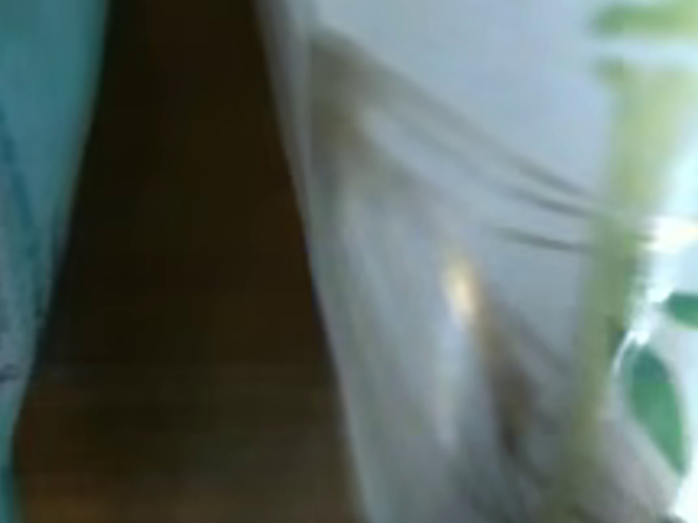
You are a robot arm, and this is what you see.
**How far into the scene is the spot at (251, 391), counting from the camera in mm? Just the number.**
121

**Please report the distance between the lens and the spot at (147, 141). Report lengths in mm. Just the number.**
111

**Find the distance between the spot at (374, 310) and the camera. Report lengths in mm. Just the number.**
91

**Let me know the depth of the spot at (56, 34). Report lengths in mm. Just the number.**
93

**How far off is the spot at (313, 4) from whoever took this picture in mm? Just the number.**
96

